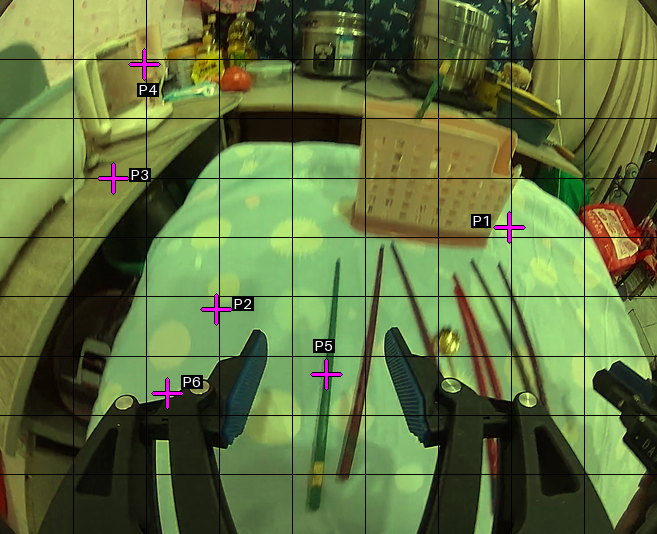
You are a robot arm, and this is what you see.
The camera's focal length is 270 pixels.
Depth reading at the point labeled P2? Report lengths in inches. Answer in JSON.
{"estimate_in": 9.7}
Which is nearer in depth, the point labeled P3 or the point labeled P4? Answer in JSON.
{"estimate": "point labeled P3"}
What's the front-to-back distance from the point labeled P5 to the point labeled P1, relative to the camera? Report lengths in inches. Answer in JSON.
{"estimate_in": 5.4}
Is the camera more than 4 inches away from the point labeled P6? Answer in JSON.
{"estimate": true}
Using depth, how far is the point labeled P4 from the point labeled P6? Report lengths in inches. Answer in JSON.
{"estimate_in": 26.9}
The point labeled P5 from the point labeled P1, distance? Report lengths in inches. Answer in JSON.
{"estimate_in": 13.6}
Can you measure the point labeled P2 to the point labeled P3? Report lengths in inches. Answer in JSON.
{"estimate_in": 11.0}
